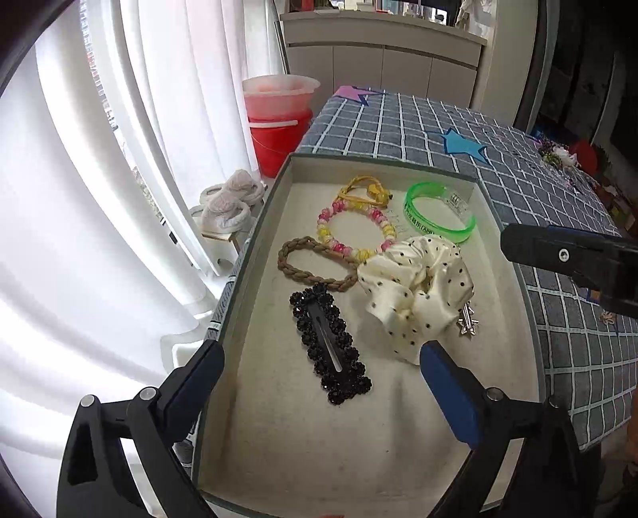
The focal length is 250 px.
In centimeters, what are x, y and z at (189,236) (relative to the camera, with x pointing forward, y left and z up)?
(67.3, 40.6, 11.1)

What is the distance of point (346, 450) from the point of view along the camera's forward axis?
4.73 inches

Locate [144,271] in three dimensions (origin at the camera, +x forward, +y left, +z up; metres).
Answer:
(0.441, 0.390, 0.003)

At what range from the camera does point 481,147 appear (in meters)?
0.337

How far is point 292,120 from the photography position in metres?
0.929

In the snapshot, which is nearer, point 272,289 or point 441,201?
point 272,289

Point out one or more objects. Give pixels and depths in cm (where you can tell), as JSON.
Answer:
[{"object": "shallow beige tray", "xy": [403, 442], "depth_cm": 12.0}, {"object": "pink-yellow bead bracelet", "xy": [354, 231]}, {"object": "brown braided tie", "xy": [311, 262]}, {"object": "yellow tie", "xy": [367, 189]}, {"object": "red bucket", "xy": [278, 123], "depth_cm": 91.5}, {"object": "green bangle", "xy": [438, 210]}]

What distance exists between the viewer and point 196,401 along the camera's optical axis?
7.7cm

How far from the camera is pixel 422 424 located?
0.413 ft

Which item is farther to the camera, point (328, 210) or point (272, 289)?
point (328, 210)

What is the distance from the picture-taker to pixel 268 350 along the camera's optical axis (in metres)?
0.158

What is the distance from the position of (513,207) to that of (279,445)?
363 millimetres

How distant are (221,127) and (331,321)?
86.8 centimetres

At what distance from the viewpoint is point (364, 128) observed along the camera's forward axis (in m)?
0.349

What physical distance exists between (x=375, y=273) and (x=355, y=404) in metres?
0.083

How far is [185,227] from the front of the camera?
63.8 centimetres

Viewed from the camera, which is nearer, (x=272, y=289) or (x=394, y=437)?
(x=394, y=437)

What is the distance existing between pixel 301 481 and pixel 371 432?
0.054m
